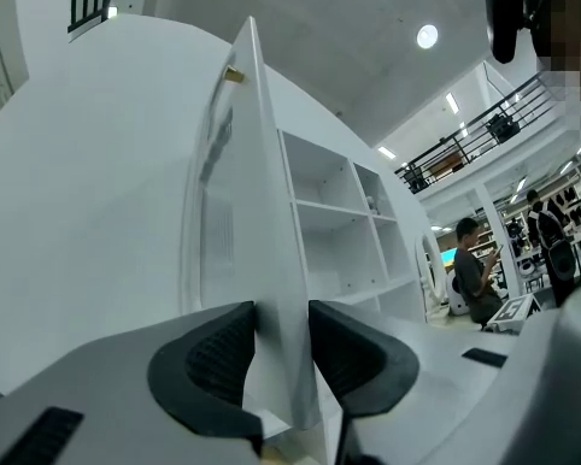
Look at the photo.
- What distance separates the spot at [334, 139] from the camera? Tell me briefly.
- Looks like 144 cm.
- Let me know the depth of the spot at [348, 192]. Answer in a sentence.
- I'd say 87 cm.
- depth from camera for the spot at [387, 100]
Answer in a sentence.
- The depth is 405 cm.
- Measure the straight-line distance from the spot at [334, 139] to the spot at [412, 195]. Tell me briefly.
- 152 cm
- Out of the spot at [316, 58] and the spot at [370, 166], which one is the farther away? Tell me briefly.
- Looks like the spot at [316, 58].
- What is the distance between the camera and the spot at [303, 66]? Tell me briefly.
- Looks like 350 cm.
